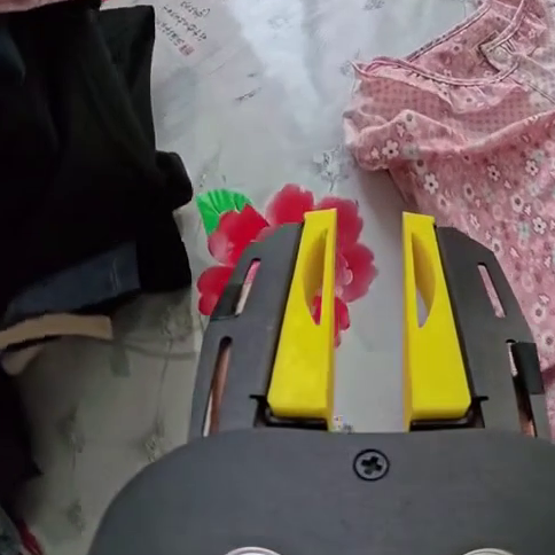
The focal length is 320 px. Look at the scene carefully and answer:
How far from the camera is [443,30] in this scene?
237mm

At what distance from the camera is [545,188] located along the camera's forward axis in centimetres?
17.0

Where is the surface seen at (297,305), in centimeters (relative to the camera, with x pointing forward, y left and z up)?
(8.7, -0.5, -0.7)

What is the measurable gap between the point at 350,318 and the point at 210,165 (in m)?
0.181

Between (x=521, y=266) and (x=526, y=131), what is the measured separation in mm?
116

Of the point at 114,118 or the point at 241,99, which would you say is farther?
the point at 241,99

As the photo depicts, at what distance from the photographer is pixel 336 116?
255mm

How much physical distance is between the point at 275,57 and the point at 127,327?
11.77 inches

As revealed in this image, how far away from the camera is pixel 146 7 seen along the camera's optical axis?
0.928ft

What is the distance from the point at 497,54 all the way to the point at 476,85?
0.059 metres

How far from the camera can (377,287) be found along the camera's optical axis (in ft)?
0.720

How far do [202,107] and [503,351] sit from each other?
0.337 m

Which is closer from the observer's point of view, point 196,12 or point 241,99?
point 241,99

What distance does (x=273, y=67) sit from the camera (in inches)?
11.40

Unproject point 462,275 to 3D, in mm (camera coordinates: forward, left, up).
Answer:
(82, -52, -1)

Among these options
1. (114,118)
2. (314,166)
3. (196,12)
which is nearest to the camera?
(114,118)

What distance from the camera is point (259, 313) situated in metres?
0.088

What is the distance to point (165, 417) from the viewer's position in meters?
0.256

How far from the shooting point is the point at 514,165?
0.599ft

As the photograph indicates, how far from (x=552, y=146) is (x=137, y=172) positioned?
302mm

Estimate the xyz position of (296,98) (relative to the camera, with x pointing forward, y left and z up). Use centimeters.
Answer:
(27.2, -1.0, 16.6)

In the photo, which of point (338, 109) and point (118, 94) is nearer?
point (118, 94)

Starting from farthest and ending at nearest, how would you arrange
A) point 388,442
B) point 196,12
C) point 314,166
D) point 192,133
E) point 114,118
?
point 196,12 → point 192,133 → point 314,166 → point 114,118 → point 388,442
